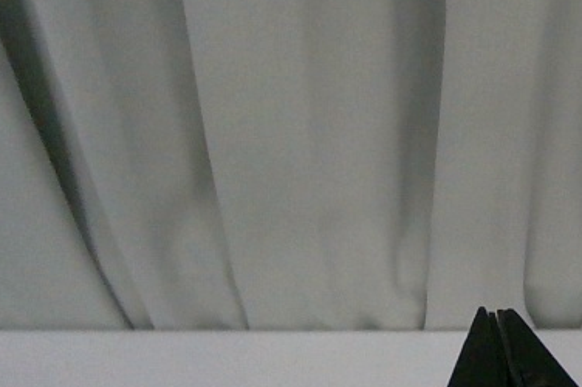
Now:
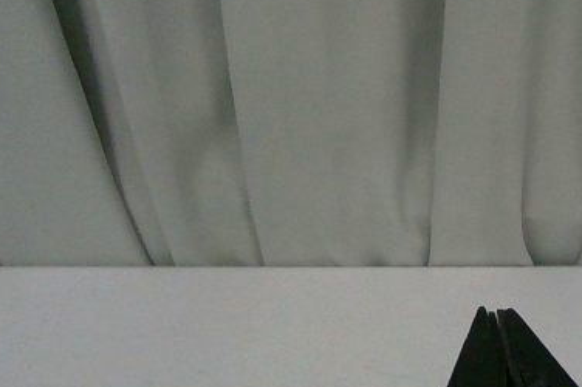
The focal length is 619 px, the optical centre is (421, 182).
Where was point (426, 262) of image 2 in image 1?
[422, 326]
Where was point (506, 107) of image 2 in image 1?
[508, 179]
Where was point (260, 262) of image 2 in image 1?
[245, 326]
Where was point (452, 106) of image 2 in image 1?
[450, 178]
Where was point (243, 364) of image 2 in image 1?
out of view
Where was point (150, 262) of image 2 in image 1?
[129, 326]
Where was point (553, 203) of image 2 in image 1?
[557, 269]
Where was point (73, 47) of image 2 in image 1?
[36, 110]
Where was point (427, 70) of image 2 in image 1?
[423, 137]
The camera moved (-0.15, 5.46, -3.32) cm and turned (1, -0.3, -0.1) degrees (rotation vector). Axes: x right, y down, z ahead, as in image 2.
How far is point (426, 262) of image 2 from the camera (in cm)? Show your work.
Match in image 1: (422, 326)
Lens distortion: small
With the camera's turn undone = (422, 326) rotated by (-1, 0.3, 0.1) degrees = (425, 337)
Disparity in y = 337 - 262 = 75 px
Pixels from centre = 337 - 182 = 155 px
Depth = (focal length · move down - pixels from centre · move ahead) / disparity = (619 · 5.46 - 155 · (-3.32)) / 75 = (3379.74 - (-514.6)) / 75 = 3894.34 / 75 = 51.9 cm
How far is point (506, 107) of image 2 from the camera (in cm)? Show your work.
Match in image 1: (508, 179)
Lens distortion: small
With the camera's turn undone = (508, 179) rotated by (-1, 0.3, 0.1) degrees = (511, 190)
Disparity in y = 190 - 107 = 83 px
Pixels from centre = 190 - 182 = 8 px
Depth = (focal length · move down - pixels from centre · move ahead) / disparity = (619 · 5.46 - 8 · (-3.32)) / 83 = (3379.74 - (-26.56)) / 83 = 3406.3 / 83 = 41.0 cm
